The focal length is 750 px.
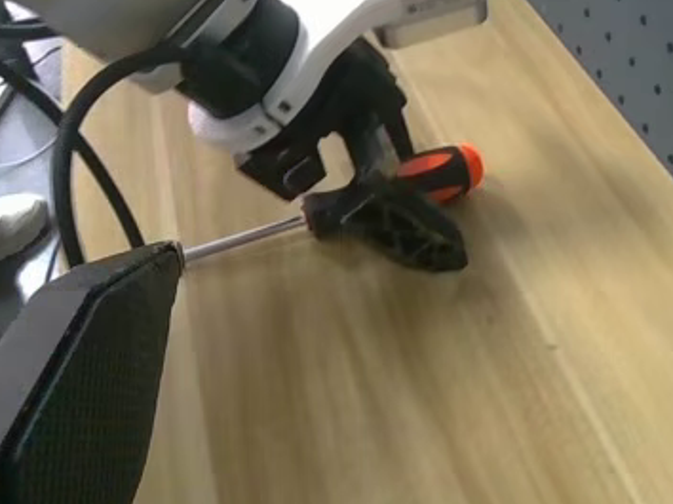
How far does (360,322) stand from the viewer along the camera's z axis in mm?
307

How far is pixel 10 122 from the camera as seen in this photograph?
1437mm

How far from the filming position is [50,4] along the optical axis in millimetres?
216

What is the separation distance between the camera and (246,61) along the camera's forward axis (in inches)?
9.55

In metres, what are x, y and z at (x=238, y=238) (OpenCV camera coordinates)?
(-0.043, -0.006, 0.332)

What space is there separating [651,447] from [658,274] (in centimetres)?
8.2

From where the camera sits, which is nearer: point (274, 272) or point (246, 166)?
point (246, 166)

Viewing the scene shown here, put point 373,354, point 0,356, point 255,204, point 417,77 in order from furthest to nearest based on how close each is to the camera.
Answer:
point 417,77
point 255,204
point 373,354
point 0,356

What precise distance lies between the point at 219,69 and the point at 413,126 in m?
0.17

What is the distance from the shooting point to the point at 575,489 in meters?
0.26

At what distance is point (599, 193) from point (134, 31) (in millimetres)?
225

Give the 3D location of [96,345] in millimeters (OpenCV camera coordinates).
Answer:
(-25, 9, 79)

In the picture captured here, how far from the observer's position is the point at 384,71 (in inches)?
10.93

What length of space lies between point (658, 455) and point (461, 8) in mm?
171

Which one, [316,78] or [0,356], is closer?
[0,356]

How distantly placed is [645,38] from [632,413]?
183 millimetres

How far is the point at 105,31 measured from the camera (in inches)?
8.95

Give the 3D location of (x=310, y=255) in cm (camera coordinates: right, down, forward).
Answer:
(-1.1, 0.1, 33.1)

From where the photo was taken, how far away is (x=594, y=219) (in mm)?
338

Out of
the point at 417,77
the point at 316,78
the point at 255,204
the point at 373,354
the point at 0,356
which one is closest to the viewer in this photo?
the point at 0,356

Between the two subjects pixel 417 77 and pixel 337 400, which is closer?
pixel 337 400

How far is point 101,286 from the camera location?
3.28 inches

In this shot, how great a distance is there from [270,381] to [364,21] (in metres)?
0.14
